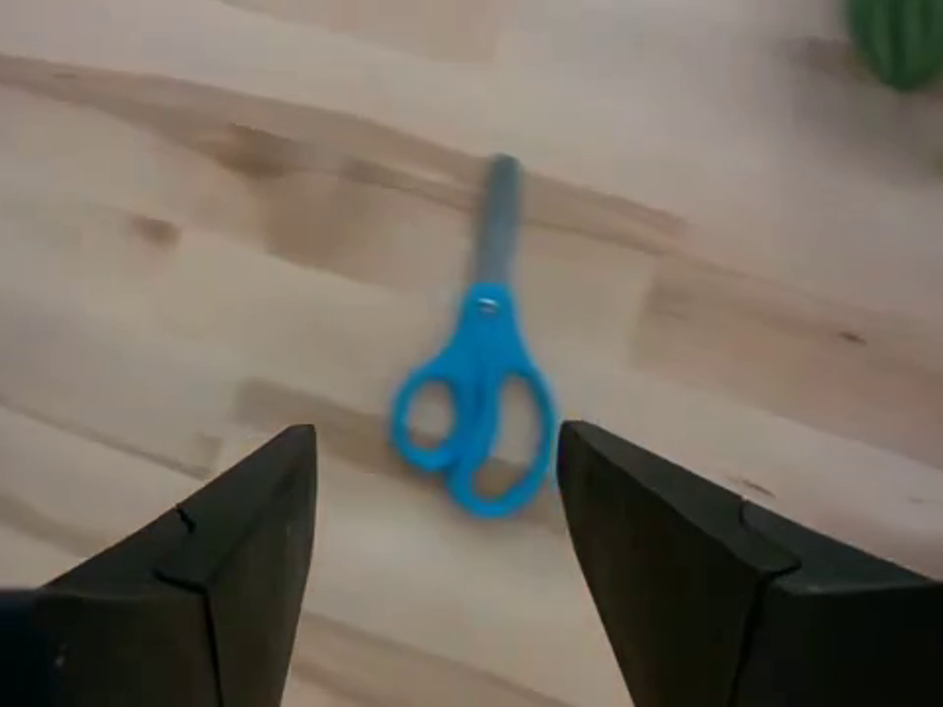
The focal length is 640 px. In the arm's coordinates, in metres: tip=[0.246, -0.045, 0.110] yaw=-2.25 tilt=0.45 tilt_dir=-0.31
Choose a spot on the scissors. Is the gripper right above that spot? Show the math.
Scissors: pixel (482, 360)
Where the gripper would land: (478, 421)
Offset right in the image: about 0.002 m
Offset up in the image: about 0.022 m
Image right, in the arm's axes = (cos(yaw), sin(yaw)) = (cos(-2.25), sin(-2.25)) = (-0.628, -0.778)
Image up, in the arm's axes = (-sin(yaw), cos(yaw)) = (0.778, -0.628)
Move = offset right * image right + offset up * image up = 0.002 * (-0.628, -0.778) + 0.022 * (0.778, -0.628) = (0.016, -0.015) m
Goal = tip + move = (0.246, -0.045) + (0.016, -0.015) = (0.262, -0.060) m
Length of the move = sqrt(0.016^2 + (-0.015)^2) = 0.022 m
Lined up (within 0.02 m)? 0.022 >= 0.02, so no
